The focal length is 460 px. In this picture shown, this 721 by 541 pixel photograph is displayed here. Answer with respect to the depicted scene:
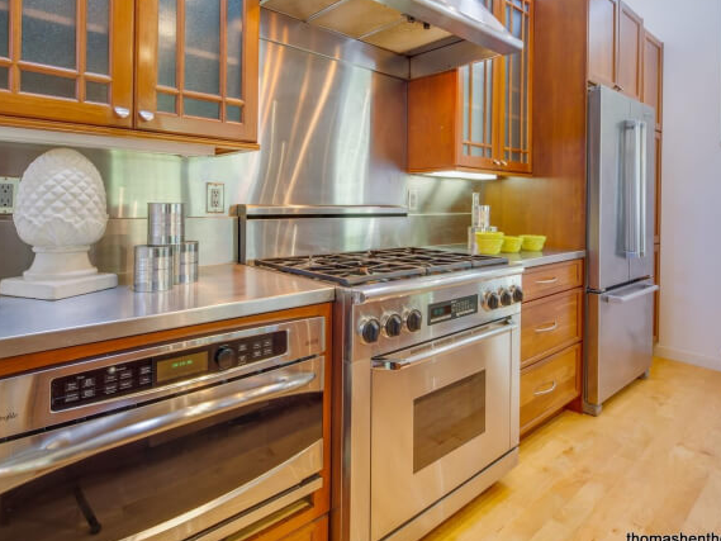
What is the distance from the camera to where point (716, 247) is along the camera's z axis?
3.27m

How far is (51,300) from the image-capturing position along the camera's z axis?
113 centimetres

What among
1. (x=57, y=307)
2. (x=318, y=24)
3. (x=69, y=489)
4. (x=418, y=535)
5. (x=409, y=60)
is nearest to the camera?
(x=69, y=489)

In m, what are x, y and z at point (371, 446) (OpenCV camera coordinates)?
(0.03, 0.52, 1.36)

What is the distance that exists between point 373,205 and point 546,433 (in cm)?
146

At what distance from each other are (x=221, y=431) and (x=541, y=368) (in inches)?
66.9

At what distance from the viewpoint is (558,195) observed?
2674mm

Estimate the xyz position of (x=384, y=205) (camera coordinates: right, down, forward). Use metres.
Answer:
(0.12, -0.33, 2.38)

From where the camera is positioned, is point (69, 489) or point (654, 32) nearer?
point (69, 489)

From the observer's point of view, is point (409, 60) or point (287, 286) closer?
point (287, 286)

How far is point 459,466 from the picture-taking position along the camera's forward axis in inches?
65.0

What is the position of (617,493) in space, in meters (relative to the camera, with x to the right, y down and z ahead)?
(1.03, 0.90, 1.86)

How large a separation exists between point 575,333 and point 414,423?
4.82ft

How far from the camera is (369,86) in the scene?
7.42 ft

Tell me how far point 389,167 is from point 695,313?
267 centimetres

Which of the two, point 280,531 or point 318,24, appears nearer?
point 280,531

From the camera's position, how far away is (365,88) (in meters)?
2.25

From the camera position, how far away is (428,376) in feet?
4.96

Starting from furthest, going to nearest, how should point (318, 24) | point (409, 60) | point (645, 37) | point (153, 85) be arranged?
point (645, 37) > point (409, 60) > point (318, 24) > point (153, 85)

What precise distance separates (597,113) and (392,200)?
1.20 metres

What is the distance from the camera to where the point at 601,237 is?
2515mm

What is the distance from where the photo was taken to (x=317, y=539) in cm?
134

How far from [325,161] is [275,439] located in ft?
4.29
